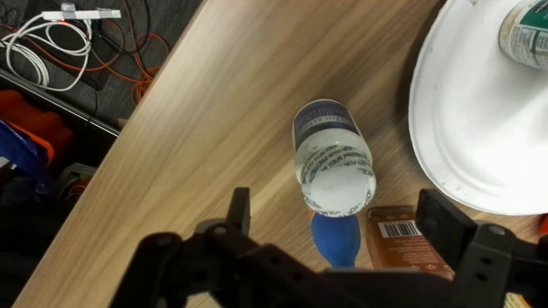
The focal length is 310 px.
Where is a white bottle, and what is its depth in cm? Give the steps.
Position in the image: (334, 161)
Endpoints: (295, 164), (370, 151)
Apparent size = √((370 - 295)² + (164 - 151)²) = 76 px
True size ≈ 4.3 cm
Distance = focal length · true size / apparent size = 310 · 4.3 / 76 = 17.5 cm
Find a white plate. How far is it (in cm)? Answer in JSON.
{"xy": [478, 97], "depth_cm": 22.3}
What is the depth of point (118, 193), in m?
0.28
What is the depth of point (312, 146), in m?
0.18
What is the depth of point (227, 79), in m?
0.23
